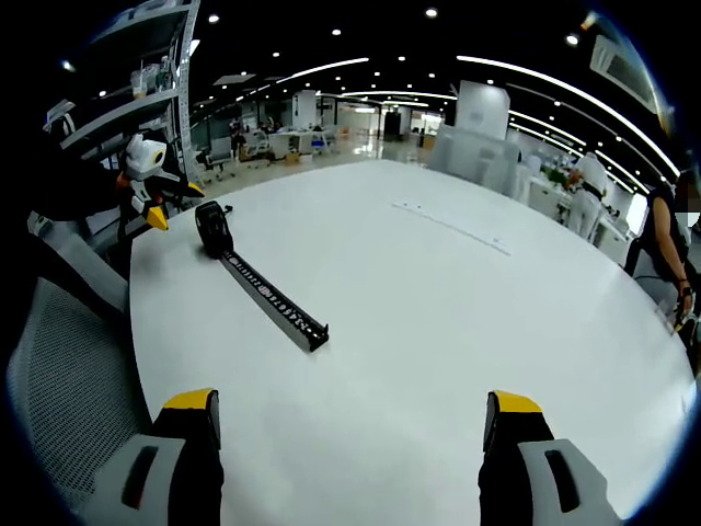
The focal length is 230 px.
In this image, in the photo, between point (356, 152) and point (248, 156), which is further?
point (356, 152)

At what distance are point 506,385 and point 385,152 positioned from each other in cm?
508.9

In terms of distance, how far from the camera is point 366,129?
5.110 meters

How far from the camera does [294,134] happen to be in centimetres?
387.0

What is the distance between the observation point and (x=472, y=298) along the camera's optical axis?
0.289 m

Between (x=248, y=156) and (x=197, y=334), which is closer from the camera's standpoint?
(x=197, y=334)

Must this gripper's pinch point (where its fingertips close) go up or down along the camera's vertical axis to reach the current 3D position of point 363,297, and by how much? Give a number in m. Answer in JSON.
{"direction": "up", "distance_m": 0.040}

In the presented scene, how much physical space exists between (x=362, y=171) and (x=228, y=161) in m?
4.132

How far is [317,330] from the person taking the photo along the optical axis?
23.1 cm

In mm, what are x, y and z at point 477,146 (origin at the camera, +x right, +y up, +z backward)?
(619, 667, -899)

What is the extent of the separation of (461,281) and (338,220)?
0.252 meters

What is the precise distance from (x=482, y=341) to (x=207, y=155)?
503.1 centimetres

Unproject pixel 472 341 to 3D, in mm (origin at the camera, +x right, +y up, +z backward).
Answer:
(137, -71, -235)

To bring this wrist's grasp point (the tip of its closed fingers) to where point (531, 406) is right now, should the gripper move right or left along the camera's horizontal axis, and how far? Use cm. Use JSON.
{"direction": "right", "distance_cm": 7.9}

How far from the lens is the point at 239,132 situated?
13.111 ft

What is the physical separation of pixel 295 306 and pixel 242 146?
16.883 ft

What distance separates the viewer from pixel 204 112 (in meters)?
3.437

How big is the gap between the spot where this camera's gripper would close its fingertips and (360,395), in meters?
0.075

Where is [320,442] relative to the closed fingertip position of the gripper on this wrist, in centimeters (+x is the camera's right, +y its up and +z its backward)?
(-3.0, -6.9, -2.7)

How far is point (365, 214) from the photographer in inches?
18.55

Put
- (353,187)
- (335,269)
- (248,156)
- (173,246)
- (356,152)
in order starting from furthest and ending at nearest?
(356,152) → (248,156) → (353,187) → (173,246) → (335,269)

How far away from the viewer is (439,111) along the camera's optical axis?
14.717 feet

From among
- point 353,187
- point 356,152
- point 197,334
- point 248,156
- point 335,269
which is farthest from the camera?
point 356,152

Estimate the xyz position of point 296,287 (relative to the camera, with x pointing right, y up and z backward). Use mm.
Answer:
(-72, -10, -290)

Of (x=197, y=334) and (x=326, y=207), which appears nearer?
(x=197, y=334)

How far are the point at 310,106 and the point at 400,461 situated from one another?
21.261 feet

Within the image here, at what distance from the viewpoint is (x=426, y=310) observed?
27.0cm
